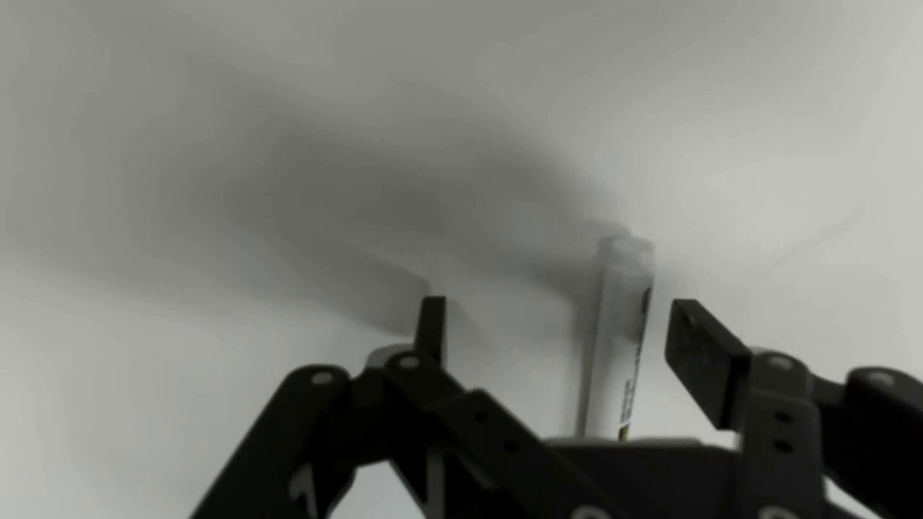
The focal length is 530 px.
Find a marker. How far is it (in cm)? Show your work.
Position in the image: (619, 342)
Edge pixels: (595, 334), (643, 340)
Span in pixels = √((643 - 595)² + (340 - 334)²) = 48 px
True span ≈ 1.6 cm
Distance = focal length · true span / span in pixels = 530 · 1.6 / 48 = 17.7 cm
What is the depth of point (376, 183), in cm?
15.1
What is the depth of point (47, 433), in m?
0.174
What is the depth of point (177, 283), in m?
0.156
